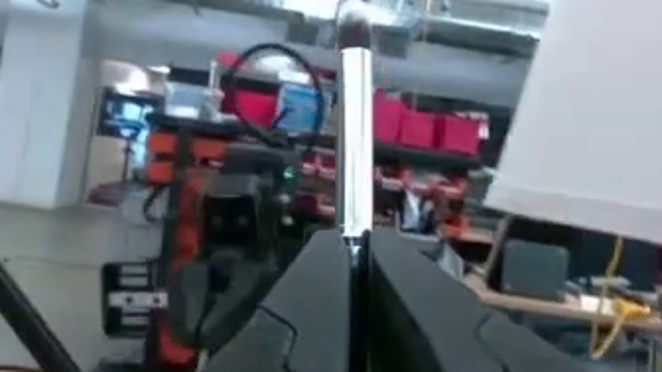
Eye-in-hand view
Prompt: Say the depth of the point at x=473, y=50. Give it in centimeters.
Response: 469.9 cm.

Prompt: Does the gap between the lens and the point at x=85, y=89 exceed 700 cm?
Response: No.

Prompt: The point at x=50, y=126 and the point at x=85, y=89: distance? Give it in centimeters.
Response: 40.3 cm.

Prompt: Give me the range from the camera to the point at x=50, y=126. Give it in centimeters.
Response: 485.5 cm.

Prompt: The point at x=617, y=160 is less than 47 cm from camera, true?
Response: Yes.

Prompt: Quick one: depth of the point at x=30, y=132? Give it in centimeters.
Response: 484.3 cm.

